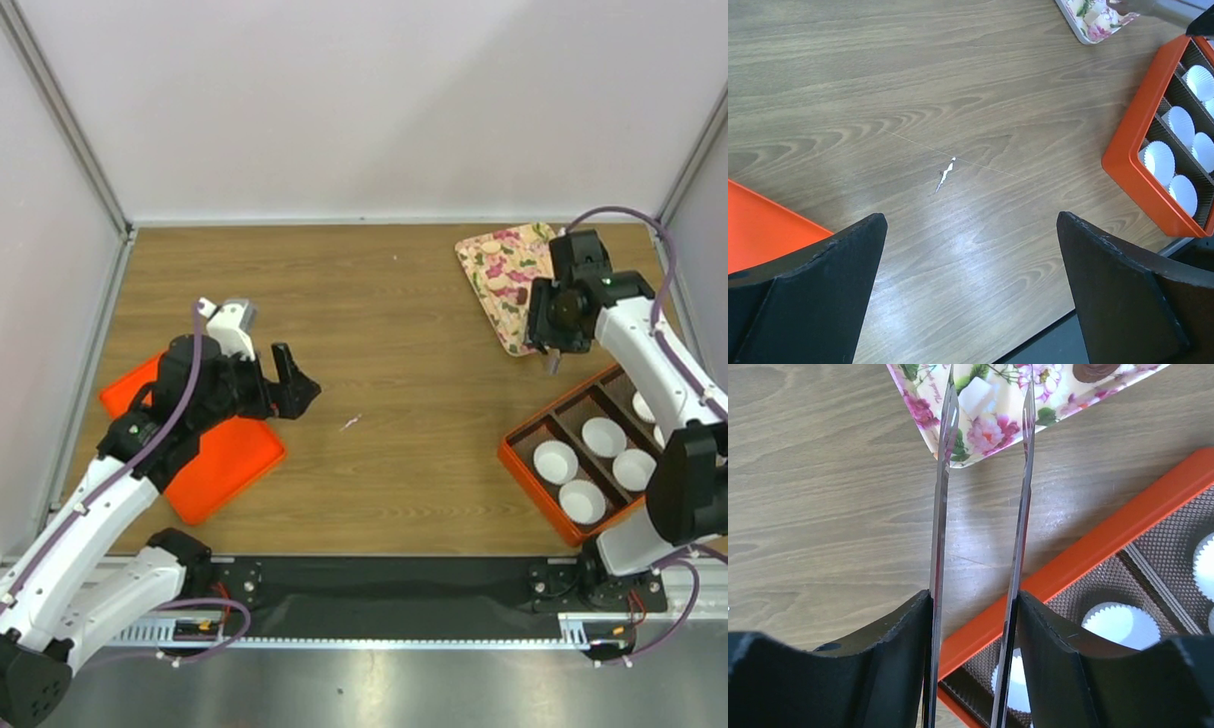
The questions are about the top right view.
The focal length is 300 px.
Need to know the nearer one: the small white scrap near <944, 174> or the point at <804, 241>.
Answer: point at <804, 241>
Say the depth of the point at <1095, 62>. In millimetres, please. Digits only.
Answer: 487
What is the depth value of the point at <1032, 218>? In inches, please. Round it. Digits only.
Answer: 16
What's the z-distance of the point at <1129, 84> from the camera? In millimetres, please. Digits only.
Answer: 515
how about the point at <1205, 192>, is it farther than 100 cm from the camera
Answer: nope
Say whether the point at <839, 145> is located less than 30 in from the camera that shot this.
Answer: yep
